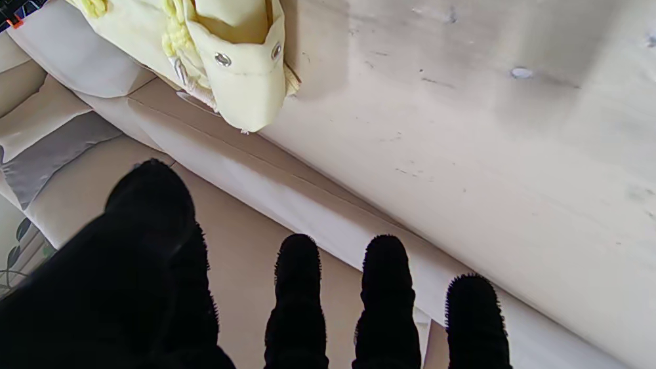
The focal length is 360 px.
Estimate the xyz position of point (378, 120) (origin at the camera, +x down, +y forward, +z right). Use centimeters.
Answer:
(-4.8, 27.1, 3.7)

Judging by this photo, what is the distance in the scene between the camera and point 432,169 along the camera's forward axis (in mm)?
278

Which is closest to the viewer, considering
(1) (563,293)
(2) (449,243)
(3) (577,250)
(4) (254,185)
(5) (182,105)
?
(3) (577,250)

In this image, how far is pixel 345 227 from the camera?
437 millimetres

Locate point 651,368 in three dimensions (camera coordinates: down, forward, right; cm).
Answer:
(15.7, 31.0, 27.6)

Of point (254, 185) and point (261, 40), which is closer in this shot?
point (261, 40)

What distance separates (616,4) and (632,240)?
0.14m

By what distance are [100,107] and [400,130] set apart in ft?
2.02

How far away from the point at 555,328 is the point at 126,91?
73.1 centimetres

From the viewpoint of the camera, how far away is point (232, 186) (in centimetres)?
49.3

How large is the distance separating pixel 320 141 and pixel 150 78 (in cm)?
44.6

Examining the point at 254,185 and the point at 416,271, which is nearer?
the point at 416,271

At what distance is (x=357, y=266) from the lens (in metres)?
0.41

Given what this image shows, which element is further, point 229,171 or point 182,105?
point 182,105

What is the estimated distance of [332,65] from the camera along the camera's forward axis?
25.0 centimetres

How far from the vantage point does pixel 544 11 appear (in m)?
0.13

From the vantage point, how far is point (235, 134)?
1.805ft

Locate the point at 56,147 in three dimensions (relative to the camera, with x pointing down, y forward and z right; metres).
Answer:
(-0.064, 0.603, -0.475)

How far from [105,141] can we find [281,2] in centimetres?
51.2

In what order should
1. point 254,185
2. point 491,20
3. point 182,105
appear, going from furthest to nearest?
point 182,105, point 254,185, point 491,20

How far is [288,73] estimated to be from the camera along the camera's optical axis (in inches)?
11.52

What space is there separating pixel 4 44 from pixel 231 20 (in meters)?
0.76

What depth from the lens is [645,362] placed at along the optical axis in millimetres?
308
